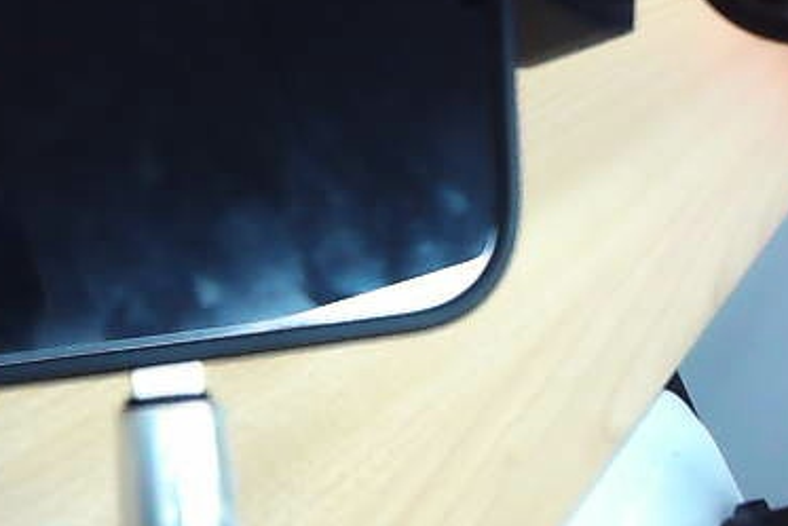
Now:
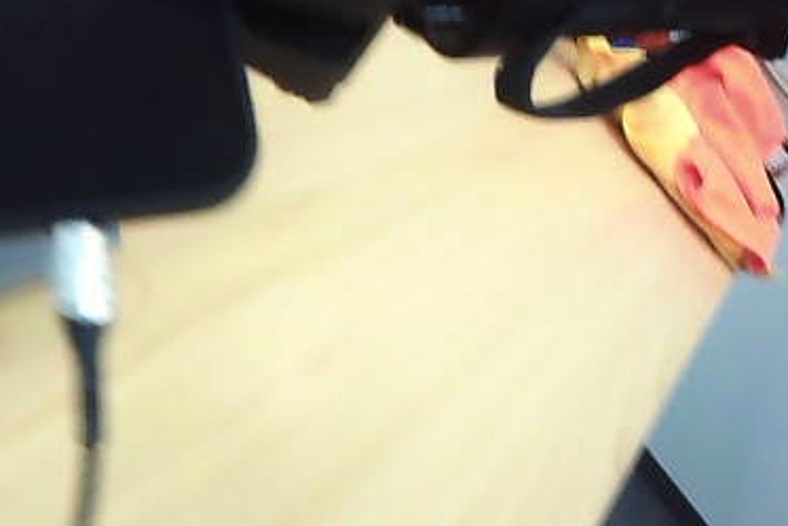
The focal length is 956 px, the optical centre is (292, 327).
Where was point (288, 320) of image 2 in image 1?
hidden
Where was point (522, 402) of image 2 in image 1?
[635, 209]
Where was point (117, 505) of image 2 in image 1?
hidden
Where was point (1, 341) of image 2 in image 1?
hidden
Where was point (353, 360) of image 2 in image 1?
hidden
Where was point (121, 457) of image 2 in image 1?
hidden
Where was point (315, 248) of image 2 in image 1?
out of view
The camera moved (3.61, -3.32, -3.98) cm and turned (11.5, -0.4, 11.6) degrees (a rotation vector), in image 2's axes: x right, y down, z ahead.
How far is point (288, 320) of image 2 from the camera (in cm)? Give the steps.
In image 1: hidden, so can't triangulate
Depth ≈ 38.1 cm
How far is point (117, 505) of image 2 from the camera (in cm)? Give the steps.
In image 1: hidden, so can't triangulate
Depth ≈ 27.9 cm
